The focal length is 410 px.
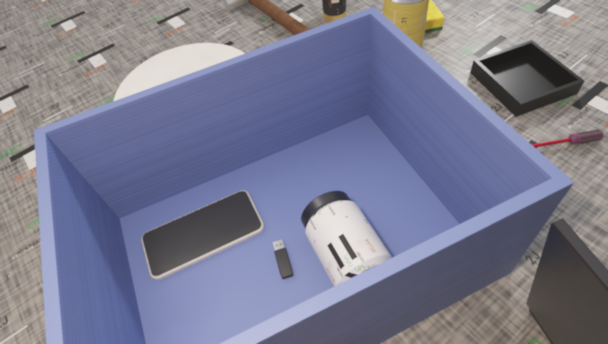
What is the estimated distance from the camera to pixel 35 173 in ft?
2.042

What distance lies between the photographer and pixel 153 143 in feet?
1.601

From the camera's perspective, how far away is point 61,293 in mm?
313

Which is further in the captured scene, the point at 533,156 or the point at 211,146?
the point at 211,146

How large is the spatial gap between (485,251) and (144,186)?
1.321ft

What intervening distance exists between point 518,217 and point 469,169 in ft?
0.363

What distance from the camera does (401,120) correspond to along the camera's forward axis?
20.77 inches

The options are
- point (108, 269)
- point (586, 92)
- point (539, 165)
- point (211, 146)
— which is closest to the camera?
point (539, 165)

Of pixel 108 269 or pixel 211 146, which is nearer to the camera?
pixel 108 269

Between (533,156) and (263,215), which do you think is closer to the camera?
(533,156)

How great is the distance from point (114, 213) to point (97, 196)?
0.047 m

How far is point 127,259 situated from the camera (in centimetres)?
51.2

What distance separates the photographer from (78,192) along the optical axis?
0.441 m

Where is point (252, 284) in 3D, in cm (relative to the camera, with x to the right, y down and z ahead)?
(-6.0, 12.9, 47.6)

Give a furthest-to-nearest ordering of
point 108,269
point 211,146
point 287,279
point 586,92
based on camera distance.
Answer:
point 586,92 > point 211,146 > point 287,279 > point 108,269

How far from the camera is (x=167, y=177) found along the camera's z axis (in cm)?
53.6

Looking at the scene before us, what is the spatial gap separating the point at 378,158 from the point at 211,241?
0.247 metres

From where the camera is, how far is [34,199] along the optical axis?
0.591 meters

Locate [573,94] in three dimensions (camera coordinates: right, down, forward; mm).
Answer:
(394, -113, 605)

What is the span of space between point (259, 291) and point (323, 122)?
252 millimetres

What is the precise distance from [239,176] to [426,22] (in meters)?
0.426

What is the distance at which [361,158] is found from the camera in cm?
57.2

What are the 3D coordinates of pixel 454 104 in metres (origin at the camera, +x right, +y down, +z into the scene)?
(0.148, -0.066, 0.408)
